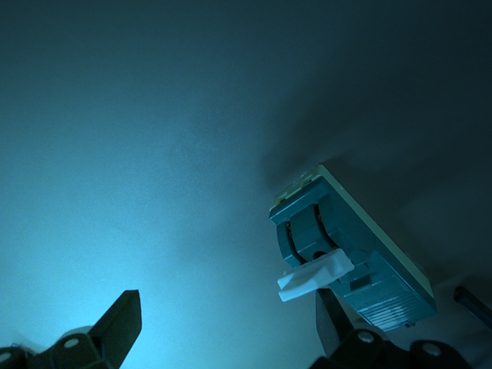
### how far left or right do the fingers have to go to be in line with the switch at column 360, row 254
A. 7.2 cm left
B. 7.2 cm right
B.

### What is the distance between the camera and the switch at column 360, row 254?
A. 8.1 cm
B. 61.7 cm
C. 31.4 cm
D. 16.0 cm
D.

